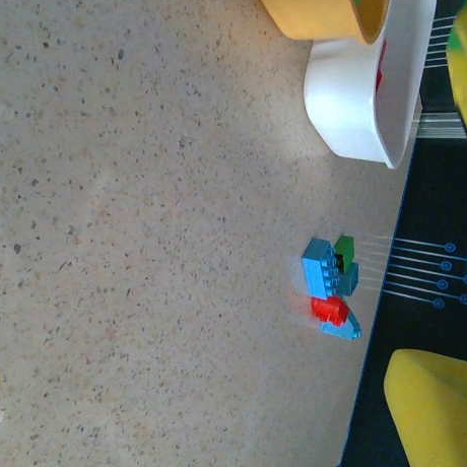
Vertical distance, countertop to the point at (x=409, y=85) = 0.058 m.
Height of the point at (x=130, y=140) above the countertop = 0.000 m.
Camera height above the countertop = 0.156 m.
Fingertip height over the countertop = 0.104 m.
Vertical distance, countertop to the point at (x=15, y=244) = 0.000 m.
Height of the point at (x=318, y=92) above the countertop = 0.018 m.
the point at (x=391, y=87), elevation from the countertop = 0.040 m.
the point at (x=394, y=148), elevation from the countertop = 0.058 m.
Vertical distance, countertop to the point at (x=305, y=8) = 0.038 m.
